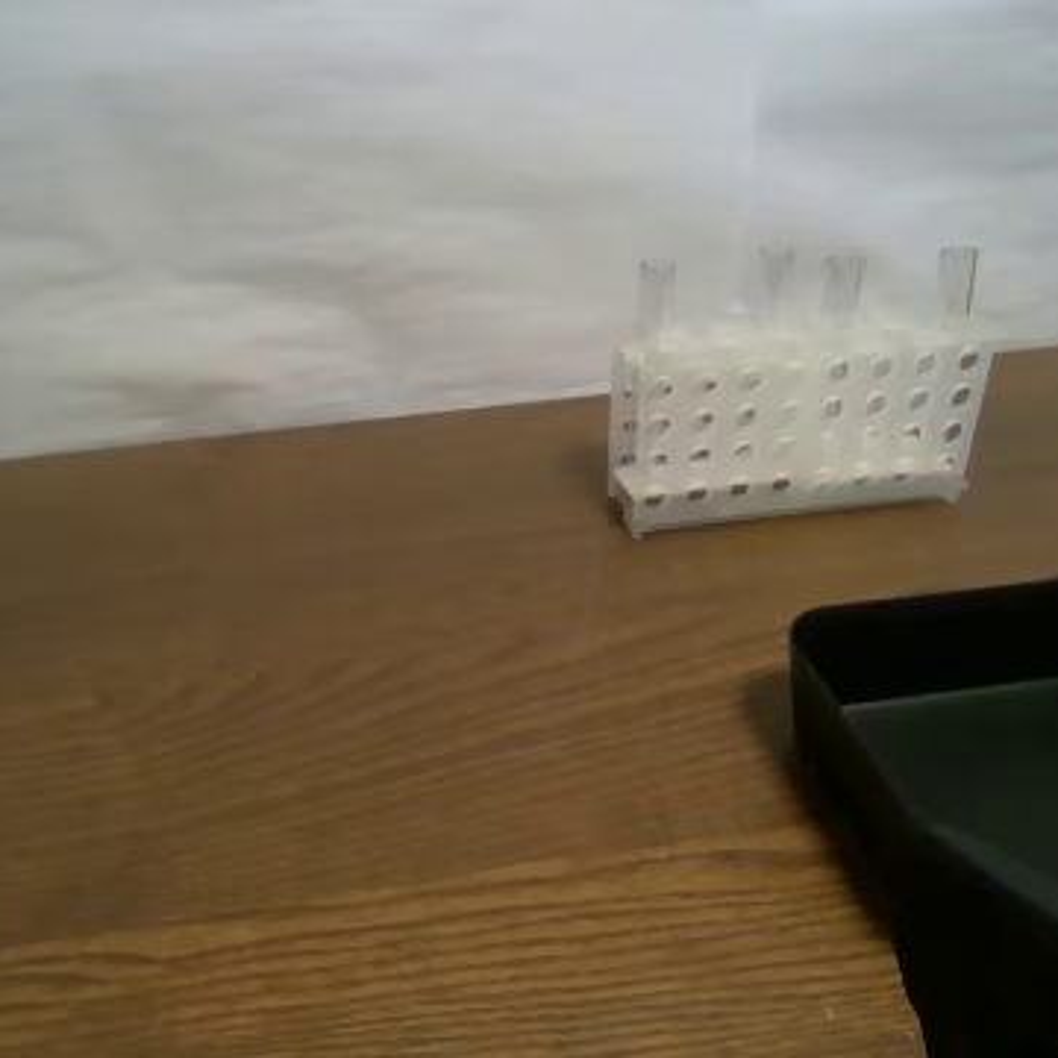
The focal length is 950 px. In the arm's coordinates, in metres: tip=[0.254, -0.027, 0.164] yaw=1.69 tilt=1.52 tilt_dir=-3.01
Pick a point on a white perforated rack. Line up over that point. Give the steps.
White perforated rack: at (786, 415)
Where the gripper would land: below the image
Offset right in the image ≈ 0.159 m
Offset up in the image ≈ 0.379 m
Image right, in the arm's axes = (cos(yaw), sin(yaw)) = (cos(1.69), sin(1.69)) = (-0.119, 0.993)
Image up, in the arm's axes = (-sin(yaw), cos(yaw)) = (-0.993, -0.119)
Move = offset right · image right + offset up · image up = 0.159 · (-0.119, 0.993) + 0.379 · (-0.993, -0.119) = (-0.395, 0.113) m
New position = tip + move = (0.254, -0.027) + (-0.395, 0.113) = (-0.141, 0.086) m
Length of the move = √((-0.395)² + 0.113²) = 0.411 m
Lined up already (within 0.02 m)? 0.411 ≥ 0.02, so no
